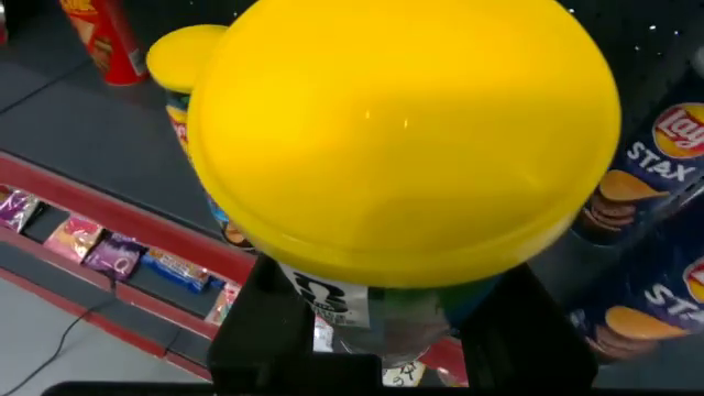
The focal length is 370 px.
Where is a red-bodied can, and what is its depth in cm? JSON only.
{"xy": [99, 21], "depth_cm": 45.0}
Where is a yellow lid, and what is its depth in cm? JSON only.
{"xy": [179, 53], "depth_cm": 21.7}
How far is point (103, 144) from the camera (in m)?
0.45
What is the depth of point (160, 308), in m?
0.73
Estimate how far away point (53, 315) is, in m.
1.18
